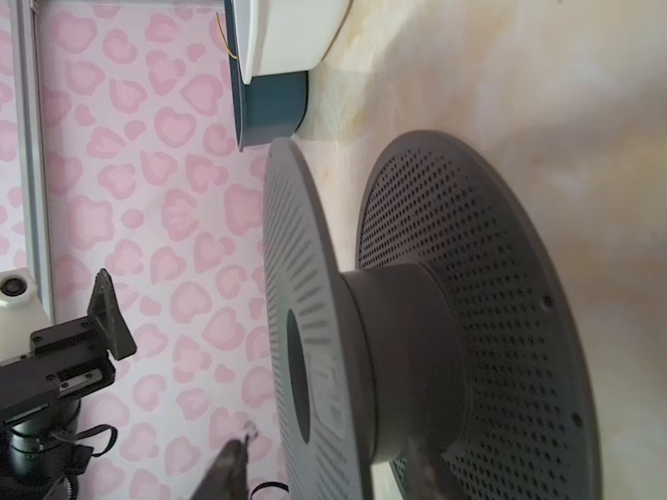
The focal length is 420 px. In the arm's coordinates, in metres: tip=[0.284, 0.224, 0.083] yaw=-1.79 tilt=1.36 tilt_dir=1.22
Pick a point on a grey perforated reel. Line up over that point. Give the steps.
Grey perforated reel: pixel (471, 396)
Going straight down, the gripper lands at: (363, 453)
Error right in the image ≈ -0.043 m, ignoring height (the point only appears right of the landing spot because of the viewpoint)
Error up in the image ≈ -0.032 m, ignoring height (the point only appears above the landing spot because of the viewpoint)
Image right, in the arm's axes = (cos(yaw), sin(yaw)) = (cos(-1.79), sin(-1.79)) = (-0.217, -0.976)
Image up, in the arm's axes = (-sin(yaw), cos(yaw)) = (0.976, -0.217)
Move = error right × image right + error up × image up = -0.043 × (-0.217, -0.976) + (-0.032) × (0.976, -0.217) = (-0.022, 0.049) m
Goal = tip + move = (0.284, 0.224) + (-0.022, 0.049) = (0.262, 0.273) m
Length of the move = √((-0.022)² + 0.049²) = 0.054 m
Already lined up (within 0.02 m)? 0.054 ≥ 0.02, so no
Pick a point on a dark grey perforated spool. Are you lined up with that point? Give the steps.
Dark grey perforated spool: pixel (550, 495)
Going straight down, the gripper lands at: (363, 453)
Error right in the image ≈ -0.004 m
Error up in the image ≈ -0.034 m
Image right, in the arm's axes = (cos(yaw), sin(yaw)) = (cos(-1.79), sin(-1.79)) = (-0.217, -0.976)
Image up, in the arm's axes = (-sin(yaw), cos(yaw)) = (0.976, -0.217)
Move = error right × image right + error up × image up = -0.004 × (-0.217, -0.976) + (-0.034) × (0.976, -0.217) = (-0.032, 0.011) m
Goal = tip + move = (0.284, 0.224) + (-0.032, 0.011) = (0.252, 0.235) m
Length of the move = √((-0.032)² + 0.011²) = 0.034 m
Lined up (within 0.02 m)? 0.034 ≥ 0.02, so no
